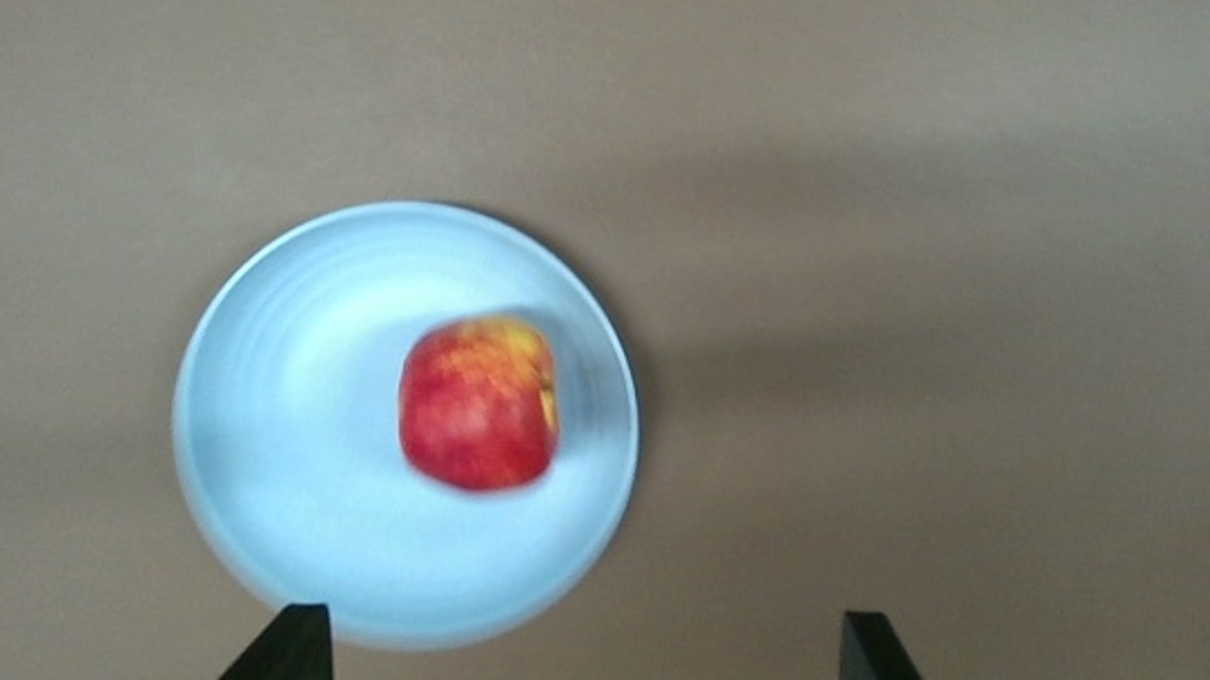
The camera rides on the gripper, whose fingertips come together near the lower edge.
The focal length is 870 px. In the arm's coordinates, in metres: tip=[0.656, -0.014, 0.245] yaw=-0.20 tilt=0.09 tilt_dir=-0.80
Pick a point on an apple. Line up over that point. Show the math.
Apple: at (480, 426)
Going straight down, the gripper lands at: (580, 398)
Offset right in the picture ≈ -0.039 m
Offset up in the picture ≈ 0.004 m
Picture right, in the arm's axes = (cos(yaw), sin(yaw)) = (cos(-0.20), sin(-0.20)) = (0.980, -0.199)
Picture up, in the arm's axes = (-sin(yaw), cos(yaw)) = (0.199, 0.980)
Move = offset right × picture right + offset up × picture up = -0.039 × (0.980, -0.199) + 0.004 × (0.199, 0.980) = (-0.037, 0.012) m
Target = tip + move = (0.656, -0.014) + (-0.037, 0.012) = (0.619, -0.002) m
Length of the move = √((-0.037)² + 0.012²) = 0.039 m
Lined up to begin with (within 0.02 m)? 0.039 ≥ 0.02, so no
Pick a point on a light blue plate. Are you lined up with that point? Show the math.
Light blue plate: at (306, 493)
Going straight down, the gripper lands at: (580, 398)
Offset right in the picture ≈ -0.129 m
Offset up in the picture ≈ -0.040 m
Picture right, in the arm's axes = (cos(yaw), sin(yaw)) = (cos(-0.20), sin(-0.20)) = (0.980, -0.199)
Picture up, in the arm's axes = (-sin(yaw), cos(yaw)) = (0.199, 0.980)
Move = offset right × picture right + offset up × picture up = -0.129 × (0.980, -0.199) + (-0.040) × (0.199, 0.980) = (-0.134, -0.014) m
Target = tip + move = (0.656, -0.014) + (-0.134, -0.014) = (0.522, -0.028) m
Length of the move = √((-0.134)² + (-0.014)²) = 0.135 m
Lined up (within 0.02 m)? 0.135 ≥ 0.02, so no
